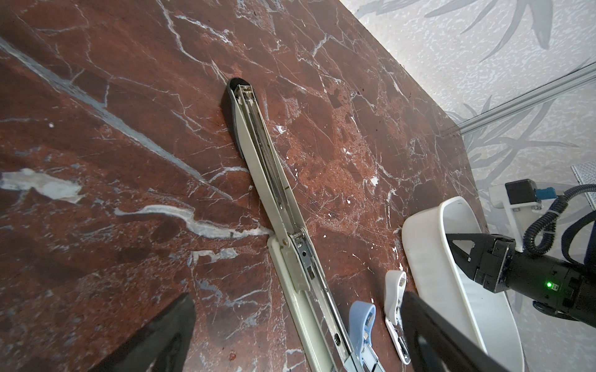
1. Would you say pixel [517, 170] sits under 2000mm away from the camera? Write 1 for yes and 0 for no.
1
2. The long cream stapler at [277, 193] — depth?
~183mm
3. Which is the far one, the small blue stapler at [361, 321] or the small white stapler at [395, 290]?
the small white stapler
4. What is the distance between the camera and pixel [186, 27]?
~203mm
